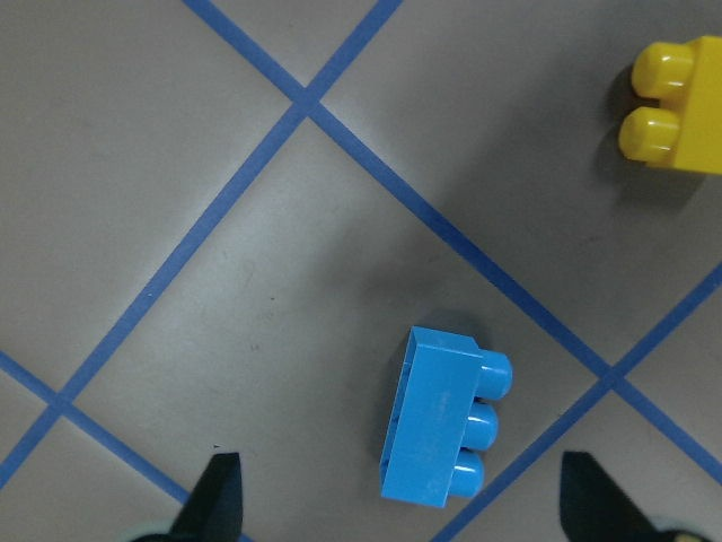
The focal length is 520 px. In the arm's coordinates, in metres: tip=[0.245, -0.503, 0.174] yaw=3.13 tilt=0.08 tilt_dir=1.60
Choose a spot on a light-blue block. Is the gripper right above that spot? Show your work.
Light-blue block: at (440, 422)
Spot straight below the gripper: (385, 320)
Error right in the image ≈ 0.029 m
Error up in the image ≈ -0.051 m
Image right, in the arm's axes = (cos(yaw), sin(yaw)) = (cos(3.13), sin(3.13)) = (-1.000, 0.012)
Image up, in the arm's axes = (-sin(yaw), cos(yaw)) = (-0.012, -1.000)
Move = error right × image right + error up × image up = 0.029 × (-1.000, 0.012) + (-0.051) × (-0.012, -1.000) = (-0.028, 0.051) m
Target = tip + move = (0.245, -0.503) + (-0.028, 0.051) = (0.217, -0.452) m
Length of the move = √((-0.028)² + 0.051²) = 0.058 m
Lined up (within 0.02 m)? 0.058 ≥ 0.02, so no
